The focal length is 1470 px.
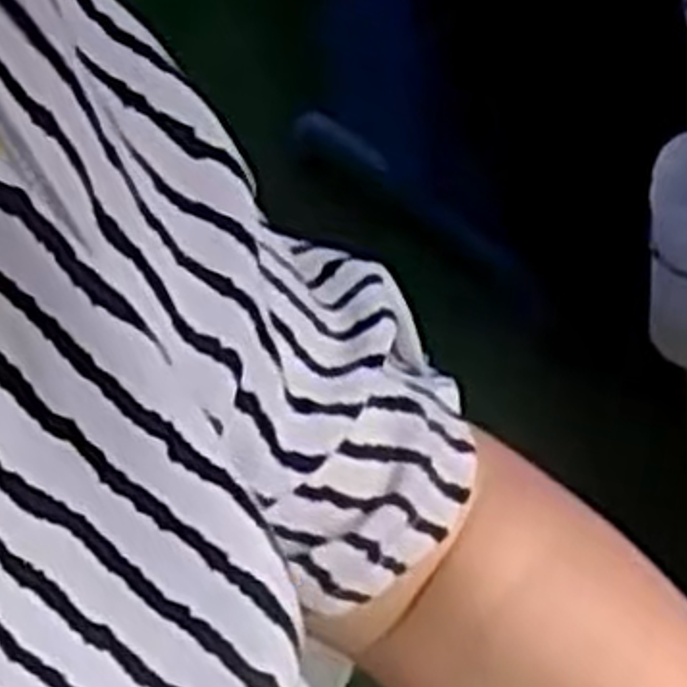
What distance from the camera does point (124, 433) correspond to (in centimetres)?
24.1

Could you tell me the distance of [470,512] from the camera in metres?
0.355

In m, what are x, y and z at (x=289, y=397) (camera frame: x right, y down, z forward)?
(-0.011, 0.011, 0.302)

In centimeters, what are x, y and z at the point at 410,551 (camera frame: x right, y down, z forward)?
(1.6, 4.9, 34.2)

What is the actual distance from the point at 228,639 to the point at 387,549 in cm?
8.3

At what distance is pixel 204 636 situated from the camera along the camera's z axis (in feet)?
0.834

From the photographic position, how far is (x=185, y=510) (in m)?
0.249

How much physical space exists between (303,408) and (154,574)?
6.4cm

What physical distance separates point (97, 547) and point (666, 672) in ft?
0.500

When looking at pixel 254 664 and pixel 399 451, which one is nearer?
pixel 254 664

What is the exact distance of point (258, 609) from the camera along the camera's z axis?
0.842 ft

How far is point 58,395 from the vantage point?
0.775 ft

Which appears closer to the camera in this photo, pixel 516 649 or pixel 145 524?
pixel 145 524

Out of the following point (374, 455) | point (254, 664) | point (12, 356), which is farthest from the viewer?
point (374, 455)

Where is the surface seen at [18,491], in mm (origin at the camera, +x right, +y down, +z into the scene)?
(-53, 24, 239)

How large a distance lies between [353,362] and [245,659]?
0.083 meters

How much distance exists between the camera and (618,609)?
34.4cm

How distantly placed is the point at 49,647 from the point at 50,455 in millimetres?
32

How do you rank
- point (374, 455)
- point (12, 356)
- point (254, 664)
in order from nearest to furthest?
point (12, 356) → point (254, 664) → point (374, 455)

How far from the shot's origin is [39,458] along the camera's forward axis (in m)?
0.240

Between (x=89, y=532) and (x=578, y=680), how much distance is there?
5.47 inches

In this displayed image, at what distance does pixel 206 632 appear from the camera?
0.254m
